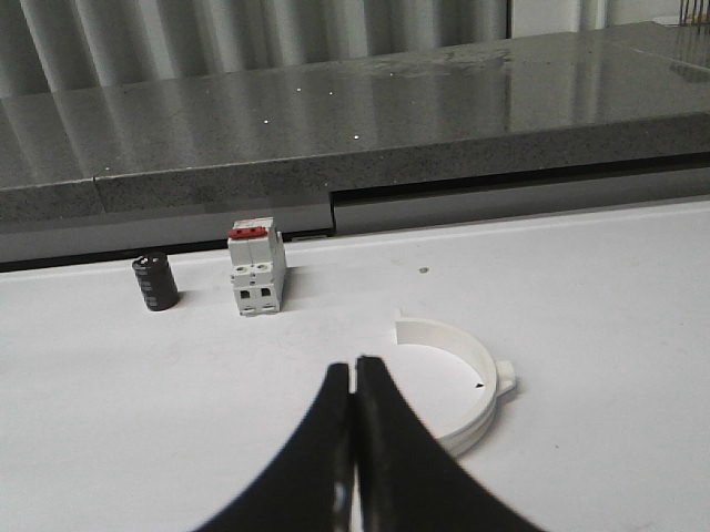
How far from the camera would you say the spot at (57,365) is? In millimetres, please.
Roughly 443 mm.
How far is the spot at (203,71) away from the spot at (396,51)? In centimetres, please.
Roughly 39.4 cm.
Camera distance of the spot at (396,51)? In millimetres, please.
Roughly 1102 mm.
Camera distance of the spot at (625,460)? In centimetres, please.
Roughly 30.5 cm.
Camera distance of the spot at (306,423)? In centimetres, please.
Roughly 8.5 cm.
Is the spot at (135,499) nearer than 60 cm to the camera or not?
Yes.
